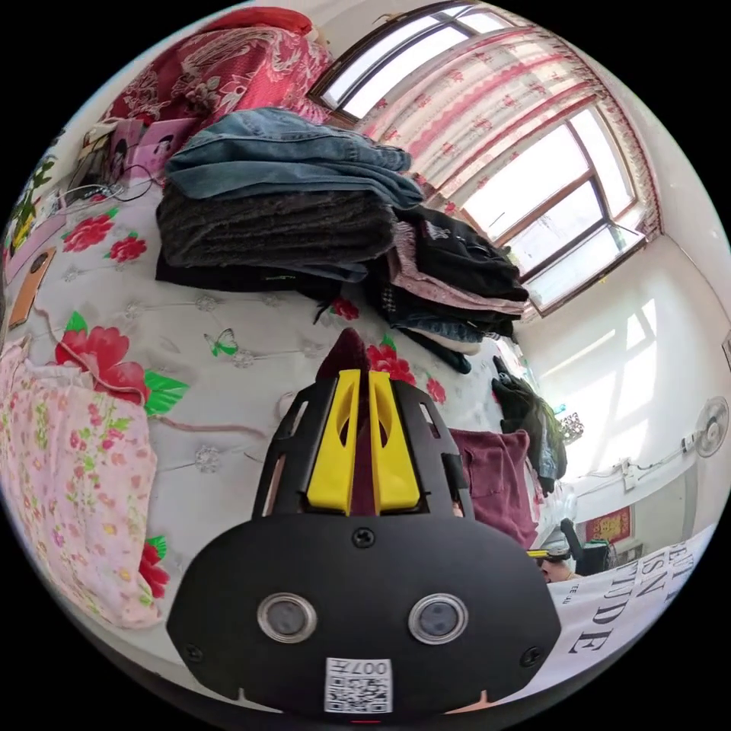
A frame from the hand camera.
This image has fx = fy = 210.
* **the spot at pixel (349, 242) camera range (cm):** 33.0
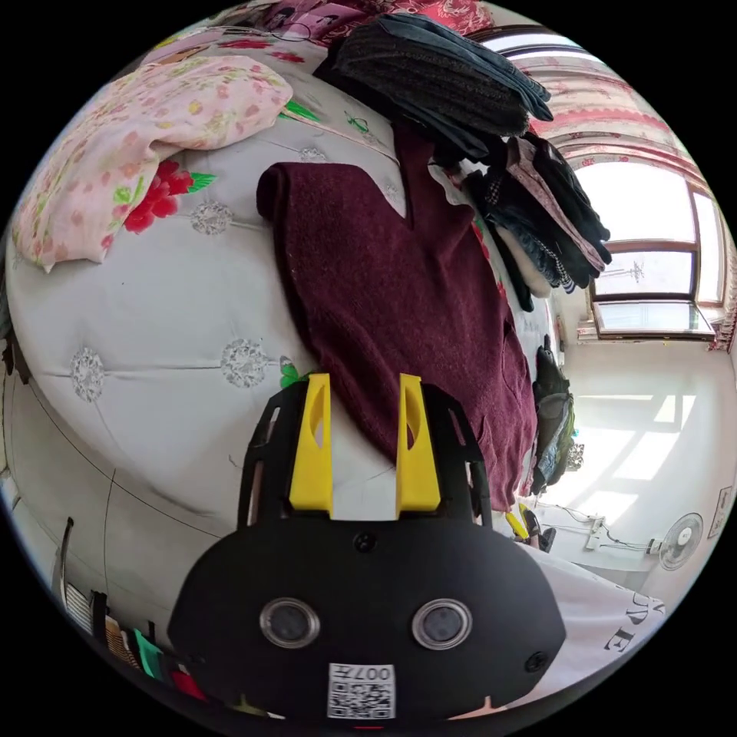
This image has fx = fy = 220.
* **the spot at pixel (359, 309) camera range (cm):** 22.2
